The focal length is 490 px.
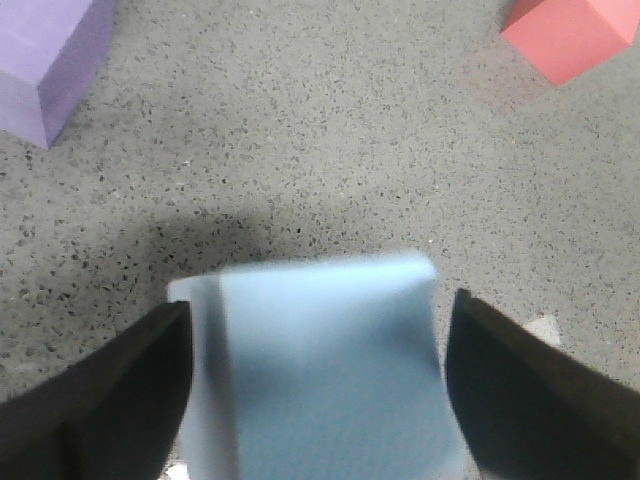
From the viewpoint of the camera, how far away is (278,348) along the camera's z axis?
0.360 feet

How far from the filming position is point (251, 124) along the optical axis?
0.845ft

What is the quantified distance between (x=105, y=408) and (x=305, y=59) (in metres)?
0.241

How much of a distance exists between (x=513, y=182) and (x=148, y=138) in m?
0.234

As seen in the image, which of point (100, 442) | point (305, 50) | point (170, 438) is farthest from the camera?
point (305, 50)

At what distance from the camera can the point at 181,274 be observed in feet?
0.738

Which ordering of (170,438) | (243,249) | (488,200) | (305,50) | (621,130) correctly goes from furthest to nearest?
1. (621,130)
2. (488,200)
3. (305,50)
4. (243,249)
5. (170,438)

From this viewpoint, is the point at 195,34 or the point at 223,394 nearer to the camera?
the point at 223,394

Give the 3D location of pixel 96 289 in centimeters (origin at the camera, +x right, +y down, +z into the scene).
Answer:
(-9.5, 3.0, 20.8)

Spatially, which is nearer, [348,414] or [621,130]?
[348,414]

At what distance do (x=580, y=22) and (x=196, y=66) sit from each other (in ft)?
0.833

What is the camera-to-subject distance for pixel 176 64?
0.247m

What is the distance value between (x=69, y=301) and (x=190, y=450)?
9.3cm

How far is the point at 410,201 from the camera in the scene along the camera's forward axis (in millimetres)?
291

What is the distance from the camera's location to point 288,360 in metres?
0.110

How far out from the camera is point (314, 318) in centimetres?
11.6

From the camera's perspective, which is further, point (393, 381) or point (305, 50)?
point (305, 50)

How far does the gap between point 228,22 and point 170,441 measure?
0.740 ft

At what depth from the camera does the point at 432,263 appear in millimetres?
287

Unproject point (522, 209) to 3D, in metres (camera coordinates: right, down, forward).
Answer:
(0.135, -0.006, 0.330)

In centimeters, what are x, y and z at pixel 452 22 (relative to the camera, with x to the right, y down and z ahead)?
(9.2, -13.6, 34.3)

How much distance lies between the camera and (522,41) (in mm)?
360

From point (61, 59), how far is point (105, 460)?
14.5cm
